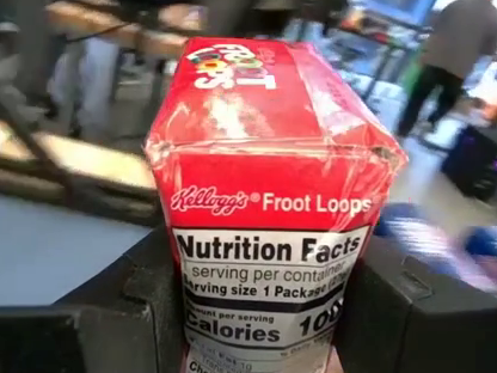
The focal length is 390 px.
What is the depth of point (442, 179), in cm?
332.1
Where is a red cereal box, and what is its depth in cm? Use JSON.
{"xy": [276, 157], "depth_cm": 6.5}
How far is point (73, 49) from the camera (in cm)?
150.9
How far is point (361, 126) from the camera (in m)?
0.07
